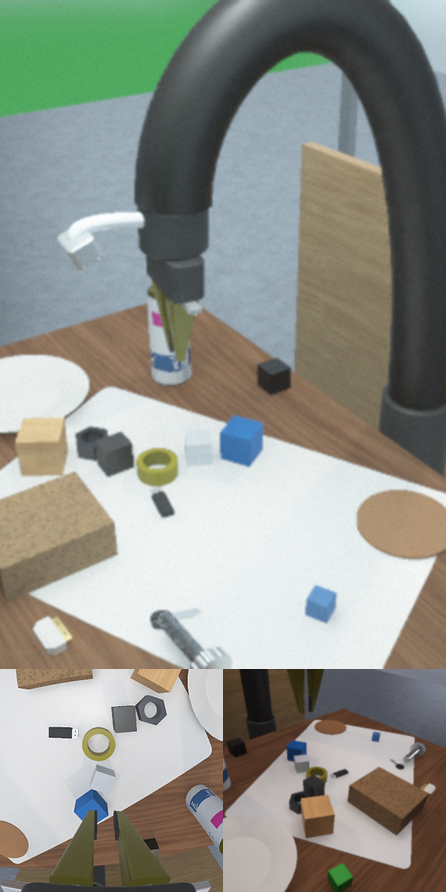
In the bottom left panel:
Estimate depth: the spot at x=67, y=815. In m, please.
The spot at x=67, y=815 sits 0.328m from the camera.
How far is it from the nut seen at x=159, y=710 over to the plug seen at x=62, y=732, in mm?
The straight-line distance between the nut seen at x=159, y=710 and the plug seen at x=62, y=732 is 144mm.
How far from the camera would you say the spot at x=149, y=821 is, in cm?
The spot at x=149, y=821 is at a depth of 34.8cm.
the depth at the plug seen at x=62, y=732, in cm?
The range from the camera to the plug seen at x=62, y=732 is 26.3cm.
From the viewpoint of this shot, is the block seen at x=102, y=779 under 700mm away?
Yes
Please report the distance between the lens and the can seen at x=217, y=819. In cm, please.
Along the camera's viewing axis, the can seen at x=217, y=819 is 23.4cm out.
